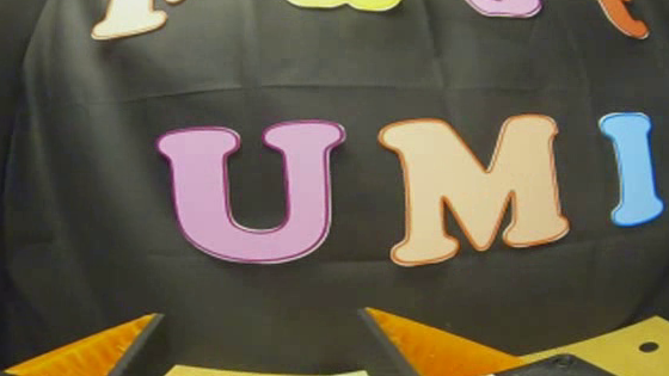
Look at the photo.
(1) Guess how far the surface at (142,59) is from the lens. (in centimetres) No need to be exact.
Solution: Roughly 61cm.
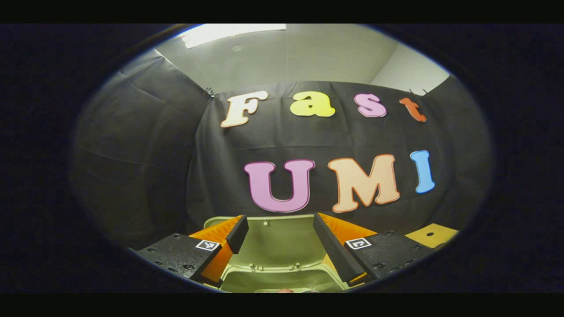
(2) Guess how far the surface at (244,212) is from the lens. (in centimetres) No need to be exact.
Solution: Roughly 60cm.
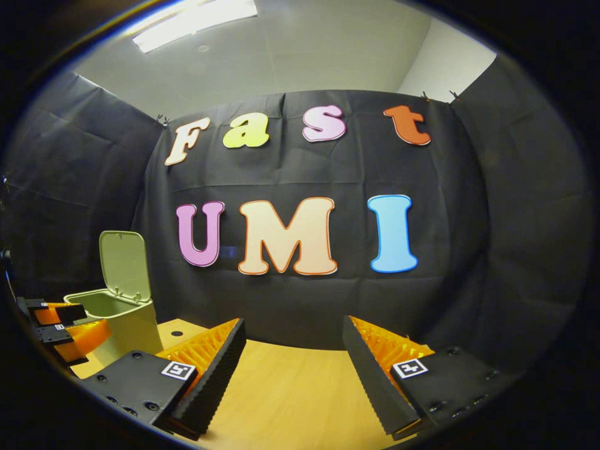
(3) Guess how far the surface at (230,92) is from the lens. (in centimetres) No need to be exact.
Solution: Roughly 141cm.
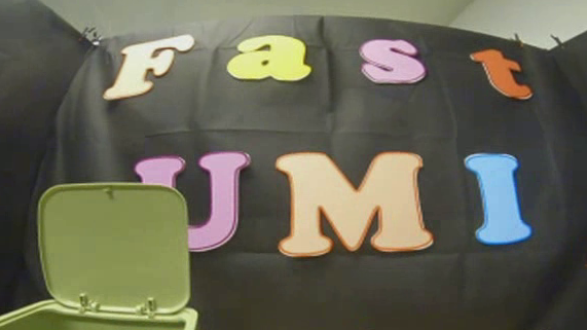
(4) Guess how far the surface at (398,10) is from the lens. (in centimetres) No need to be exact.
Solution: Roughly 206cm.
